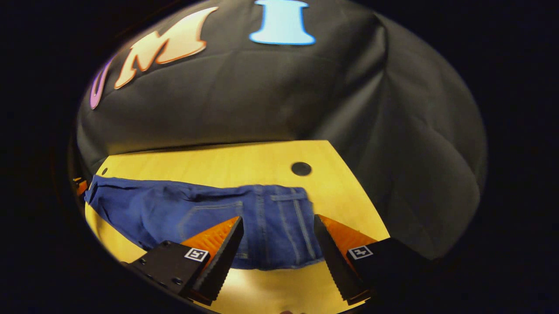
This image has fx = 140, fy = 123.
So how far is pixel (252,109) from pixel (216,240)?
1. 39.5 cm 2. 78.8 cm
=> 1. 39.5 cm
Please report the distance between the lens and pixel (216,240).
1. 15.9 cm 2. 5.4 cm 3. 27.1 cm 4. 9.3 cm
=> 4. 9.3 cm
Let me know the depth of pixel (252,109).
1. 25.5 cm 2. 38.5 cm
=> 2. 38.5 cm
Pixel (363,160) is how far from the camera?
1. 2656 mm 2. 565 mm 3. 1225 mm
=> 2. 565 mm
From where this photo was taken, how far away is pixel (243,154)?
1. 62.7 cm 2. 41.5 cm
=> 2. 41.5 cm
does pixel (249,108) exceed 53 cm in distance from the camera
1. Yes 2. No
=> 2. No
